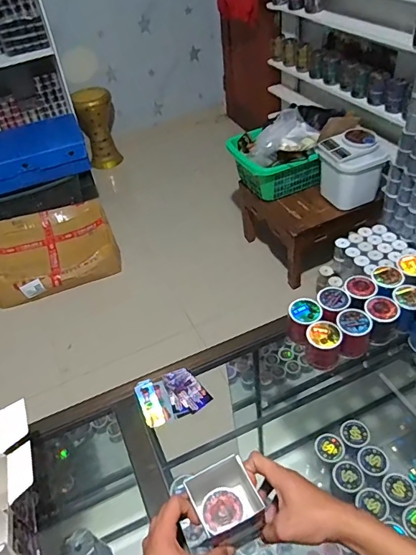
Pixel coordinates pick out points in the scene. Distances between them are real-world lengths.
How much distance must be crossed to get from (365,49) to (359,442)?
165.9cm

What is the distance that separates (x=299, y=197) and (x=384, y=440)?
105.7 cm

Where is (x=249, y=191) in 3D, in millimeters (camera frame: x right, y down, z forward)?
(194, -399, 2013)

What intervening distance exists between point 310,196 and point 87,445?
1308 mm

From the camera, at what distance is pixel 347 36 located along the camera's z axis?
73.92 inches

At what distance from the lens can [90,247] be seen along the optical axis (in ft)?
7.230

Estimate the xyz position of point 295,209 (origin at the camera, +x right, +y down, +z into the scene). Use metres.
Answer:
(0.369, -0.287, 1.845)

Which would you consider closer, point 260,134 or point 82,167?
point 260,134

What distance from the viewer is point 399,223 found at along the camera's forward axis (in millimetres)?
1647

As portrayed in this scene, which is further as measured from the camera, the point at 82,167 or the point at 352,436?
the point at 82,167

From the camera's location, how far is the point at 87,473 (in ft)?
3.924

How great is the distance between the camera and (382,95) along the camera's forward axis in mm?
1755

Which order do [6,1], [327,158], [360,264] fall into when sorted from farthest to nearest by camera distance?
1. [6,1]
2. [327,158]
3. [360,264]

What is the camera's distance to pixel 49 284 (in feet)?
6.934

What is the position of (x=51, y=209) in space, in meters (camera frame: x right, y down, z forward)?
(-0.868, -0.375, 2.415)

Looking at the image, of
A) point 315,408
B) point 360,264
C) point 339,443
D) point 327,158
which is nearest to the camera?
point 339,443

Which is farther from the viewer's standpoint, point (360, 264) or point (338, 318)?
point (360, 264)

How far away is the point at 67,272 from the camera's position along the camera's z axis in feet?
7.010

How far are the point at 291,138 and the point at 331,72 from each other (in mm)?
431

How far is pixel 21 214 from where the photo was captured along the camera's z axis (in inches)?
94.62

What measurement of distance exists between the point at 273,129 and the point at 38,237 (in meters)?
1.318

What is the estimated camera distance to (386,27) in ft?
5.346

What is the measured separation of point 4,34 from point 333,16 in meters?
1.709
